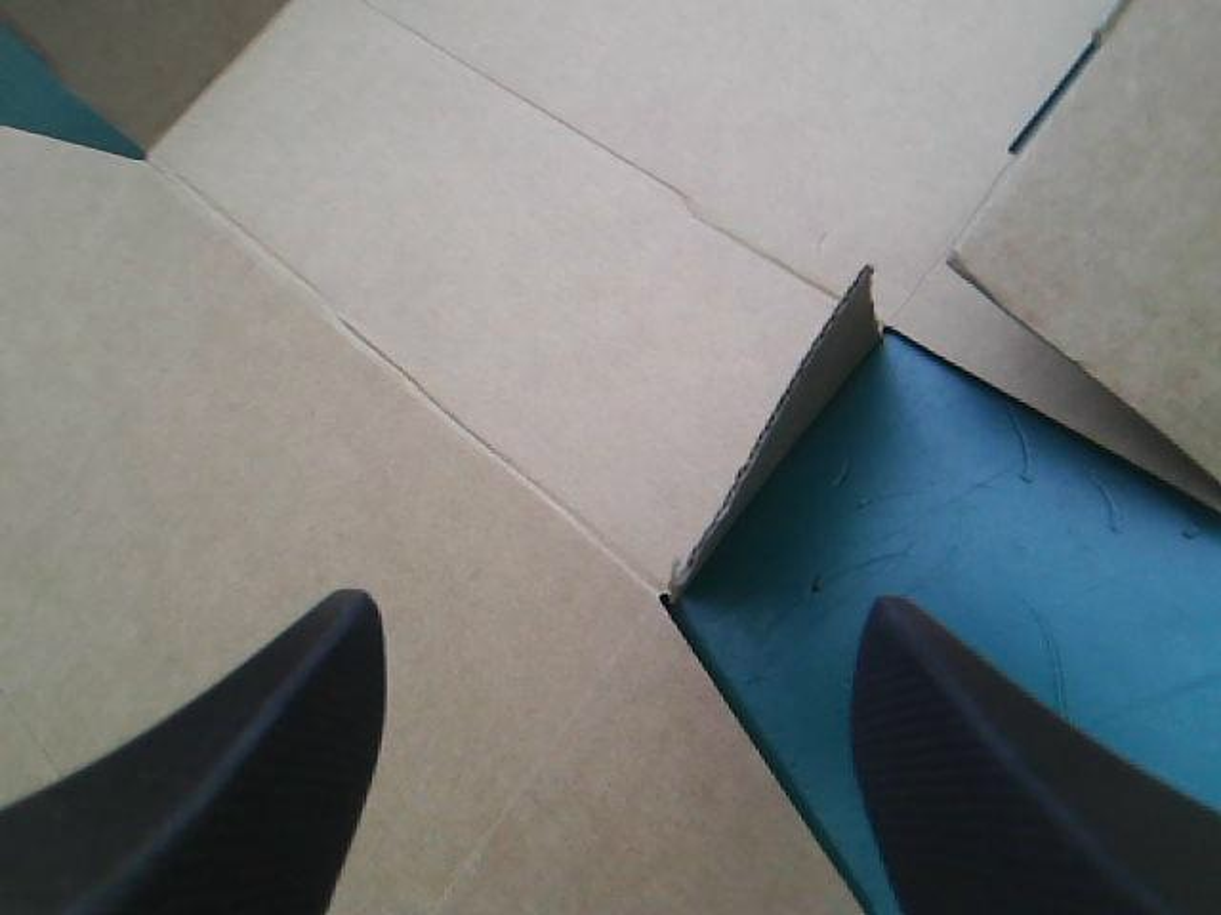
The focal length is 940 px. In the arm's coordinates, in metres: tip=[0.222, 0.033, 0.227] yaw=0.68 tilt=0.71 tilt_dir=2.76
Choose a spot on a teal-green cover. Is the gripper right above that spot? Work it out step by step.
Teal-green cover: at (933, 572)
Where the gripper would land: (819, 657)
Offset right in the image ≈ 0.030 m
Offset up in the image ≈ 0.022 m
Image right, in the arm's axes = (cos(yaw), sin(yaw)) = (cos(0.68), sin(0.68)) = (0.778, 0.629)
Image up, in the arm's axes = (-sin(yaw), cos(yaw)) = (-0.629, 0.778)
Move = offset right · image right + offset up · image up = 0.030 · (0.778, 0.629) + 0.022 · (-0.629, 0.778) = (0.010, 0.036) m
Target = tip + move = (0.222, 0.033) + (0.010, 0.036) = (0.232, 0.069) m
Distance to move = √(0.010² + 0.036²) = 0.037 m
Lined up (within 0.02 m)? 0.037 ≥ 0.02, so no
